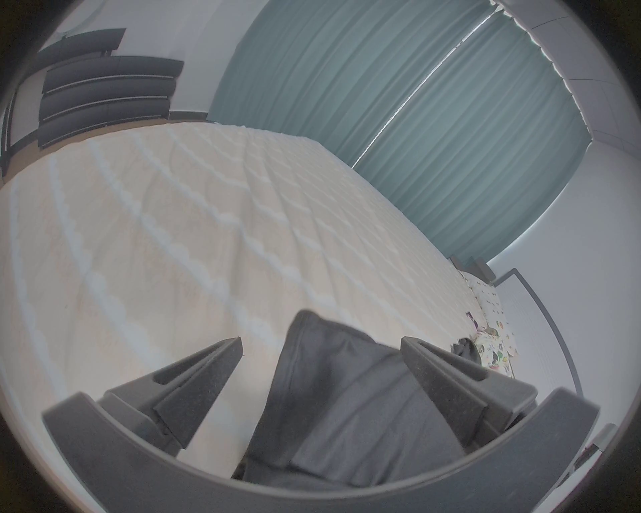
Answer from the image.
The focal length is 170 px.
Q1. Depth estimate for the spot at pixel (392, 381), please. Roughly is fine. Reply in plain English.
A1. That's 17 centimetres.

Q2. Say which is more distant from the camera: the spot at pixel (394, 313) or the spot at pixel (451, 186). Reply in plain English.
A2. I'd go with the spot at pixel (451, 186).

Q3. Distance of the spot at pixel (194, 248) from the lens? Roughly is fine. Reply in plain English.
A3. 15 centimetres from the camera.

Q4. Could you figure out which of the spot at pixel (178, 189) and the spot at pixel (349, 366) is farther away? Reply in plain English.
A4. I'd go with the spot at pixel (178, 189).

